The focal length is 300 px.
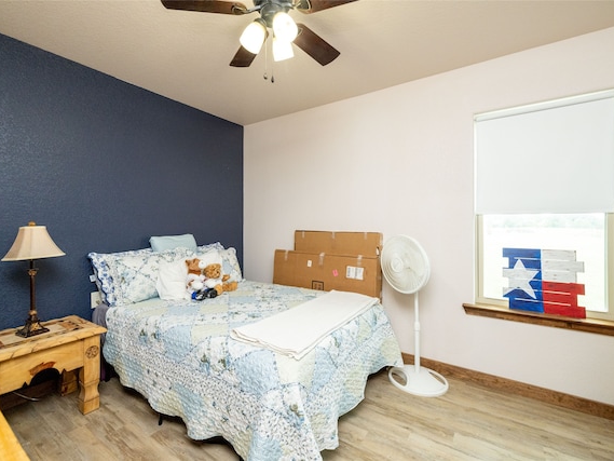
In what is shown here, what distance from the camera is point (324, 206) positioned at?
3.19m

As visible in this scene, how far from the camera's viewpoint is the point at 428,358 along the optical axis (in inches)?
103

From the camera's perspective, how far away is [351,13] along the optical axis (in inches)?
70.2

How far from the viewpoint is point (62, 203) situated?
7.29ft

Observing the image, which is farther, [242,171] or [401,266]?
[242,171]

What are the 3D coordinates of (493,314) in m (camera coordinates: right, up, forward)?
(1.44, -0.65, 2.34)

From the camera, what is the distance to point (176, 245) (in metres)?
2.85

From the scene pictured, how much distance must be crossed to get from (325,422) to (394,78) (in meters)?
2.63

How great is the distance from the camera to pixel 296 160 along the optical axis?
3.38 meters

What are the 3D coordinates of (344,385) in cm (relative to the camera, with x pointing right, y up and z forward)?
(23, -94, 180)

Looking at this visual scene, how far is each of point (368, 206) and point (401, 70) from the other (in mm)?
1184

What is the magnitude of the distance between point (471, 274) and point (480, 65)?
1.66 metres

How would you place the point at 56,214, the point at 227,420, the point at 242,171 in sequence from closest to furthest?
the point at 227,420, the point at 56,214, the point at 242,171

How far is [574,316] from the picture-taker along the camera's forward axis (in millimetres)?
2113

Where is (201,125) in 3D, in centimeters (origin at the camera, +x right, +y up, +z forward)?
(-118, 116, 326)

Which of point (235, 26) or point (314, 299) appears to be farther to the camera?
point (314, 299)

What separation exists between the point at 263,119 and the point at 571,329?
3.42m

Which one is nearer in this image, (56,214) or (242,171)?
(56,214)

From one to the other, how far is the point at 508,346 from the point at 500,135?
1617mm

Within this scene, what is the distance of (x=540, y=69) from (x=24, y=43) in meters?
3.67

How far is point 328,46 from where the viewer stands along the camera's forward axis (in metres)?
1.72

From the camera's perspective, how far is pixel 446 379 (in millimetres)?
2449

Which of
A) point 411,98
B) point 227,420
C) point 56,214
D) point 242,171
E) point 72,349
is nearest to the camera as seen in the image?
point 227,420
